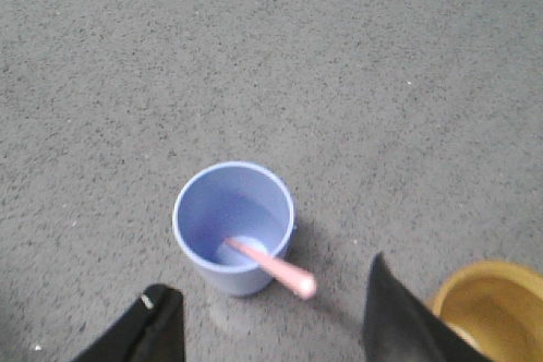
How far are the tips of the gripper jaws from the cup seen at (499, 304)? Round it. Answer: around 28cm
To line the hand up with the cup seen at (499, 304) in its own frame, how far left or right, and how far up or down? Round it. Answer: 15cm right / 13cm down
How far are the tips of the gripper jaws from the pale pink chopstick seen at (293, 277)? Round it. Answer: around 13cm
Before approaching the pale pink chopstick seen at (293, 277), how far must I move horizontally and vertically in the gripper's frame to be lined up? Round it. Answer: 1cm right / 6cm down
